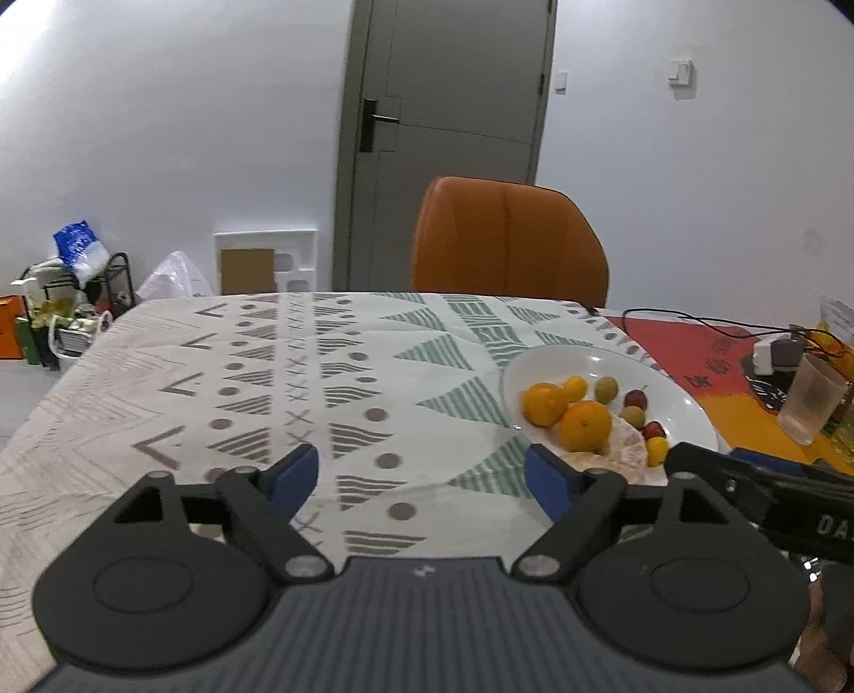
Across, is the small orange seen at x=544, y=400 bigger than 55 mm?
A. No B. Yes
A
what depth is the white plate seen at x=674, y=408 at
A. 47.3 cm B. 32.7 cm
B
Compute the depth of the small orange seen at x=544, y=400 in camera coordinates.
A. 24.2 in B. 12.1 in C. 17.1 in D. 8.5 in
B
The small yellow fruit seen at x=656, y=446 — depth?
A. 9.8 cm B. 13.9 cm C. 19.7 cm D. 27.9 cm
D
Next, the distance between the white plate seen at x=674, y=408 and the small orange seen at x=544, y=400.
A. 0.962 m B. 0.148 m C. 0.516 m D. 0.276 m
B
